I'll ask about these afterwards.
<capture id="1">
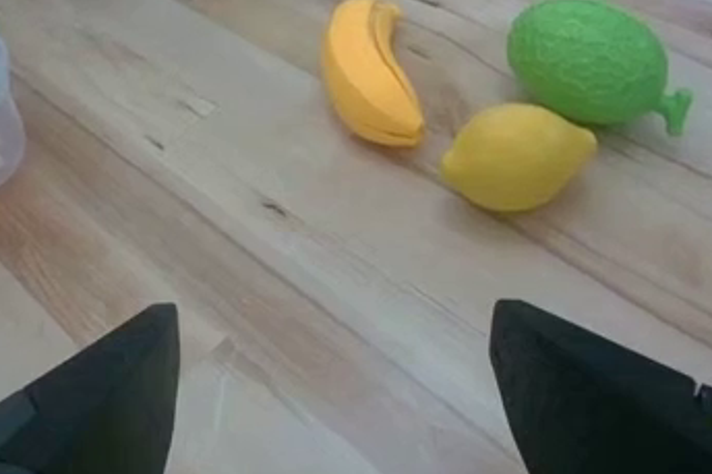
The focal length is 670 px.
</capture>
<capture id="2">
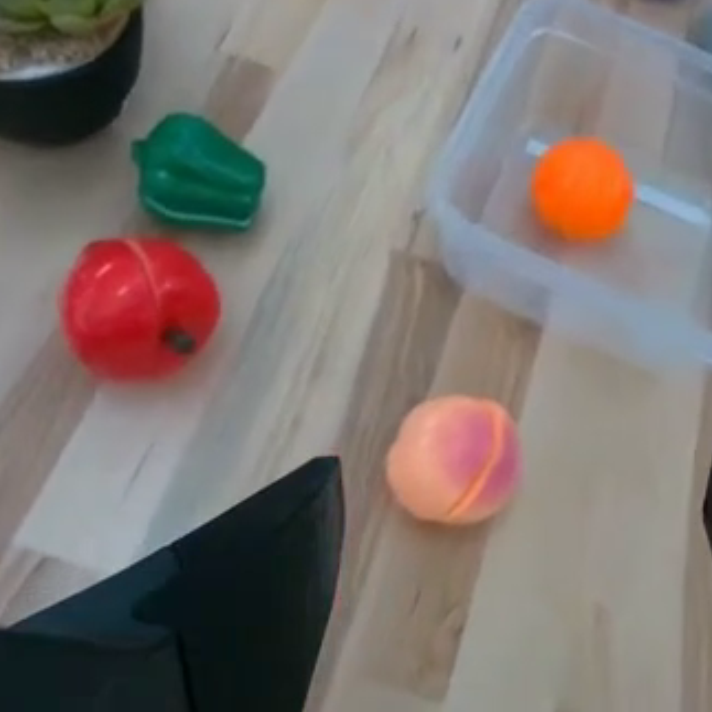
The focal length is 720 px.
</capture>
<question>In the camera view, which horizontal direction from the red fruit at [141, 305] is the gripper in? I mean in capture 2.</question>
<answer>right</answer>
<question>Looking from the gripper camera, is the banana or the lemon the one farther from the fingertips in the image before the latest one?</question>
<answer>the banana</answer>
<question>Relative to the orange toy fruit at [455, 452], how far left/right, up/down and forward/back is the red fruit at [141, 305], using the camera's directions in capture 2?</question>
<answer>left by 11.7 centimeters; up by 5.6 centimeters; back by 1.1 centimeters</answer>
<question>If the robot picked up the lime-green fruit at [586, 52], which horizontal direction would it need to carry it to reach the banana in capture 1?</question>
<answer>left</answer>
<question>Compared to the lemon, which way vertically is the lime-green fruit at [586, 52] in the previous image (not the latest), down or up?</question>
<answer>up</answer>
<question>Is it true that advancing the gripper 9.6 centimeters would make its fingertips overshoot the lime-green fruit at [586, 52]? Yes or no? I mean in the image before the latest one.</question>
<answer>no</answer>
